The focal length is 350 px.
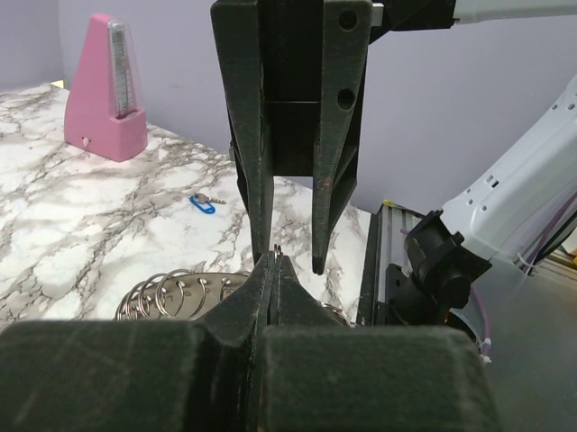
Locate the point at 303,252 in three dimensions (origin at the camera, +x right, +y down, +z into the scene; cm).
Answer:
(1.9, 4.8, 52.8)

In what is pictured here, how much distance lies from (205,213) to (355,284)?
0.805ft

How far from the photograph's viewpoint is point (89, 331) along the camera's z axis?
33 millimetres

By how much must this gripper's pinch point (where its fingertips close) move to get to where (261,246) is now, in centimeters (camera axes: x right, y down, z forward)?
(-0.7, -0.7, 1.3)

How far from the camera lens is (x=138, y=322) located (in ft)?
0.113

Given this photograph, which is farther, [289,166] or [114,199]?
[114,199]

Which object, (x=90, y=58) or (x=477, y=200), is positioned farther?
(x=90, y=58)

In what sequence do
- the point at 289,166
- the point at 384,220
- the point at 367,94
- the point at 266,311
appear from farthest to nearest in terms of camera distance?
the point at 384,220 > the point at 367,94 > the point at 289,166 > the point at 266,311

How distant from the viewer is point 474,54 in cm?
56.0

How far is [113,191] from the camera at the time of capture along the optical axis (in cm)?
50.7

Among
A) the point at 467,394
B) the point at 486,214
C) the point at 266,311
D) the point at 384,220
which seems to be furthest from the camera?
the point at 384,220

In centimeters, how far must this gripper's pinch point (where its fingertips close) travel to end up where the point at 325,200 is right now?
3.7

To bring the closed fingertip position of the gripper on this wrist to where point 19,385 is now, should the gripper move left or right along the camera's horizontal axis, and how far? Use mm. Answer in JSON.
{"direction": "left", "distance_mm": 17}

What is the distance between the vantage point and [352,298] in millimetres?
480

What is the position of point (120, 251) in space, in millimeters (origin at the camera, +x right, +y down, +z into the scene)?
(-204, 38, 421)

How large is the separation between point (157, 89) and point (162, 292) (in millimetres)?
511

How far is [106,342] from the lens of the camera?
0.033m

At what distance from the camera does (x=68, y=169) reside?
1.693 feet

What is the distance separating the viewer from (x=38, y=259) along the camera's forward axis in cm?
37.7

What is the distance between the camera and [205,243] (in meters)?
0.478

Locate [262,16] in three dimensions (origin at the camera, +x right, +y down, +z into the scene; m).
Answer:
(-0.013, -0.093, 0.159)

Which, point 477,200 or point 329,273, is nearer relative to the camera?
point 477,200

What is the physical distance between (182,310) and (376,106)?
48.5 cm

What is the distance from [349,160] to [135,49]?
26.68 inches

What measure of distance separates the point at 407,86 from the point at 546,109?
0.742 ft

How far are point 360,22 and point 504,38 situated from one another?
0.529 metres

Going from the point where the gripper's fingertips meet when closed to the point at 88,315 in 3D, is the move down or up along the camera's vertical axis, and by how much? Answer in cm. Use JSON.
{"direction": "down", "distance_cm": 7.5}
